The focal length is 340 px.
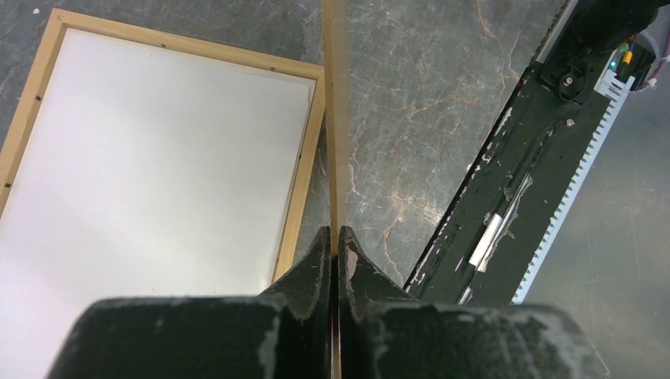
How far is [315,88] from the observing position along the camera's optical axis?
0.41 m

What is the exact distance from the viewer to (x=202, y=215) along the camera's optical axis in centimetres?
39.2

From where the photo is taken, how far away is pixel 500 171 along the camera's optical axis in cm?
42.6

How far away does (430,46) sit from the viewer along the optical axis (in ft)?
1.46

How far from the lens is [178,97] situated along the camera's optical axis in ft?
1.34

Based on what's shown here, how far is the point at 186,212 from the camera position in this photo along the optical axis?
0.39m

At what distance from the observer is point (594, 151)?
1.438 ft

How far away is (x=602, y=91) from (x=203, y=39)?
52.5 cm

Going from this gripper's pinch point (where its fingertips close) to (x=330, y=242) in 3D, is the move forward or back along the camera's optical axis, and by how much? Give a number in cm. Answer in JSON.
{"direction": "back", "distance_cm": 3.1}

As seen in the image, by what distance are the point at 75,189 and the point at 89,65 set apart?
0.493 feet

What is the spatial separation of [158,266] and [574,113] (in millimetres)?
546

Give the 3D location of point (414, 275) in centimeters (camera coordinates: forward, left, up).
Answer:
(40.1, -8.7, -10.0)

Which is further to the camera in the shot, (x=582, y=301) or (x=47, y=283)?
(x=582, y=301)

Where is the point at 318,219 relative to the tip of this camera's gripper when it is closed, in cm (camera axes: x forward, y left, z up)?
(25.4, 2.4, -1.5)

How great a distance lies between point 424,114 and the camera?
430 mm

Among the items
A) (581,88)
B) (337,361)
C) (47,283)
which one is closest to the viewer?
(337,361)

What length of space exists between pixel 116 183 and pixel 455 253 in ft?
1.32

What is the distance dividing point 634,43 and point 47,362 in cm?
82.1

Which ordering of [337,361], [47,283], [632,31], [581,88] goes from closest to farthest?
[337,361] → [47,283] → [632,31] → [581,88]

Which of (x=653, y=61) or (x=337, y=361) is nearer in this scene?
(x=337, y=361)

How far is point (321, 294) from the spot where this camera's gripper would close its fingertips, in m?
0.07

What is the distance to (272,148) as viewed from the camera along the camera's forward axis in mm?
407

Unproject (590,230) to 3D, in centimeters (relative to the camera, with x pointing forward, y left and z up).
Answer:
(42.2, -31.2, -5.0)

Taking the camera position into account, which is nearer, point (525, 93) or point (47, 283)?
point (47, 283)

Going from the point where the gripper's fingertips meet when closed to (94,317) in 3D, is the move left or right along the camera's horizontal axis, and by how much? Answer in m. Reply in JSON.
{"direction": "left", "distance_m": 0.022}

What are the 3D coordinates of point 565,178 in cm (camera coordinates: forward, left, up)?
(42.8, -28.4, 1.5)

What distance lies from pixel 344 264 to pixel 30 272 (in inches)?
17.28
